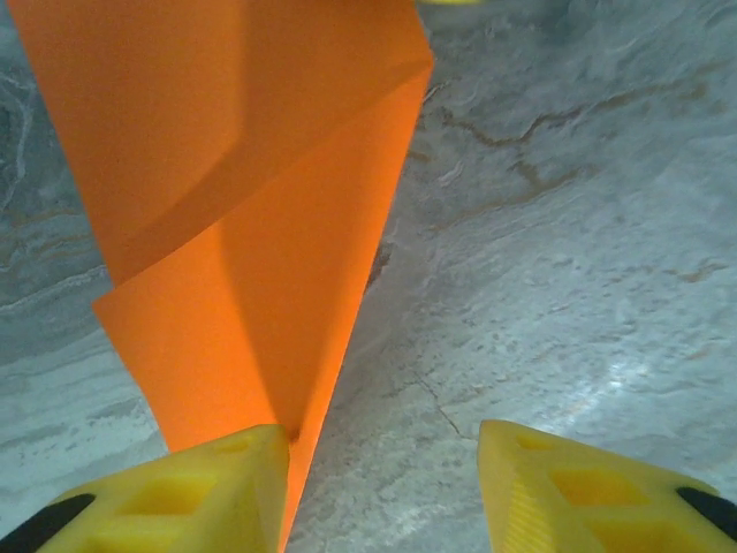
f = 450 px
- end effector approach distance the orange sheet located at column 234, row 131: 5 centimetres.
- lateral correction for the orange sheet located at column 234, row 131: Left.
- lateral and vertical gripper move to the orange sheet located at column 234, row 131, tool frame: Left by 4 centimetres and up by 6 centimetres.
